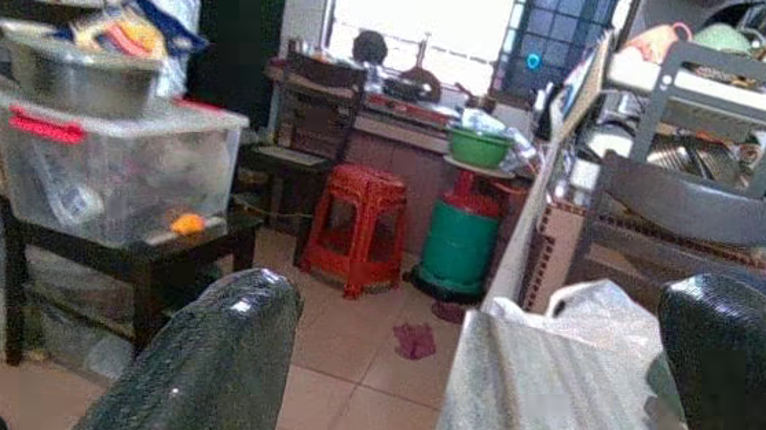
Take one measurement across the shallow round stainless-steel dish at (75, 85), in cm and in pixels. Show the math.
True span ≈ 10.9 cm
Edges: (70, 110), (83, 49)
Span in pixels = √((83 - 70)² + (110 - 49)²) = 62 px
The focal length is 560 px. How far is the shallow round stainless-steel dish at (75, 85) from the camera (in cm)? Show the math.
Depth = focal length × true span / span in pixels = 560 × 10.9 / 62 = 98.5 cm
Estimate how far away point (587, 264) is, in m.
1.088
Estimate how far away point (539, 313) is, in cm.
118.4
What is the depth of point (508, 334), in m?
0.448
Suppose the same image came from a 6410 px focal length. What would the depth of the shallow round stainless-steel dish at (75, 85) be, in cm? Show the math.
Depth = focal length × true span / span in pixels = 6410 × 10.9 / 62 = 1126.9 cm
